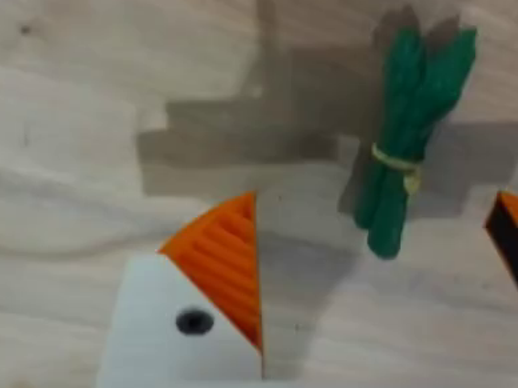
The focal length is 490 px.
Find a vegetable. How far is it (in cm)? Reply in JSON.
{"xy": [409, 140], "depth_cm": 21.3}
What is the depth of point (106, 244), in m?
0.245
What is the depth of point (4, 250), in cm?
24.1
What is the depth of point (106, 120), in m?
0.214
